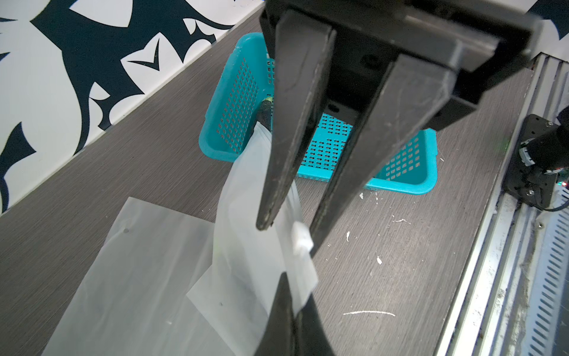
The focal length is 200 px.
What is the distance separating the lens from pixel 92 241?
348 mm

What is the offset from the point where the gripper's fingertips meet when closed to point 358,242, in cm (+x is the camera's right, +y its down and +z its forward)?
(11.7, 6.4, 24.6)

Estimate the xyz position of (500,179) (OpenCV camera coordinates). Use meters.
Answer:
(0.401, 0.016, 0.377)

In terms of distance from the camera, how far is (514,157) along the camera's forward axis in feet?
1.268

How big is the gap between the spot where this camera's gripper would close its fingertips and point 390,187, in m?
0.225

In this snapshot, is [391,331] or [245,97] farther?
[245,97]

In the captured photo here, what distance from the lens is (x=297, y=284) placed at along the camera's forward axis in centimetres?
8.1

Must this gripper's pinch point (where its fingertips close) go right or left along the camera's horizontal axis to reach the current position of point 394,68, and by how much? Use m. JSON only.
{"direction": "right", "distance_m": 0.036}

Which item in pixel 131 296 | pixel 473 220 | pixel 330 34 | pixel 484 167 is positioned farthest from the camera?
pixel 484 167

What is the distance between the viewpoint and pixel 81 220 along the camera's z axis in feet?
1.189

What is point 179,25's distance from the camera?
0.473 meters

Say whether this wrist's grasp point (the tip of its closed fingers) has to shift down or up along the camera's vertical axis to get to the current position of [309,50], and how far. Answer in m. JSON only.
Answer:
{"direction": "up", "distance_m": 0.093}

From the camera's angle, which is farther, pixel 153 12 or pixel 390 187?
pixel 153 12

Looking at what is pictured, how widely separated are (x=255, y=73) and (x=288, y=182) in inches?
15.74

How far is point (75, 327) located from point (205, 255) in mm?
203

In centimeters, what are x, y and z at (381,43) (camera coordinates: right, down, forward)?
(3.2, -4.1, 6.9)

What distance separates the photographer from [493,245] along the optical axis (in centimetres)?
33.5

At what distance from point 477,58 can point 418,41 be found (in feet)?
0.070

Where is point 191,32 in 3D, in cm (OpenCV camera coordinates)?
(-25.0, -32.7, 50.1)

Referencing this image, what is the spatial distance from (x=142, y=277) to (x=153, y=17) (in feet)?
1.585

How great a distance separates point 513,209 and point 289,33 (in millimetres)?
502

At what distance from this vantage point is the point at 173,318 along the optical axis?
0.986 ft

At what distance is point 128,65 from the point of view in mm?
432

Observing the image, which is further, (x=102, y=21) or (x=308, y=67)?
(x=102, y=21)

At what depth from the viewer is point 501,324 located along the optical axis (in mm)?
293

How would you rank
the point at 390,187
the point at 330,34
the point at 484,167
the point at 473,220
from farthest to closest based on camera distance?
1. the point at 484,167
2. the point at 473,220
3. the point at 390,187
4. the point at 330,34

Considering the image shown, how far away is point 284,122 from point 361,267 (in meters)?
0.320
